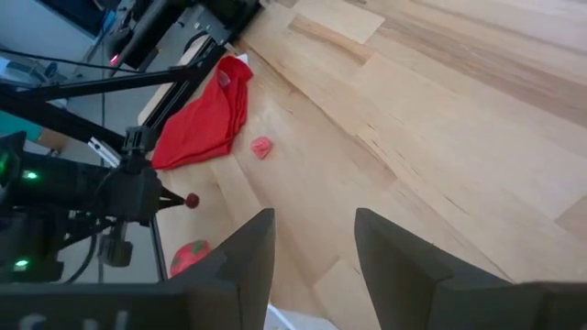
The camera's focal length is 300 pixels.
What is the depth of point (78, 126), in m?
0.571
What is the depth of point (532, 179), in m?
0.217
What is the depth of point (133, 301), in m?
0.035
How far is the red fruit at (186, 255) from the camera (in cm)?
36.1
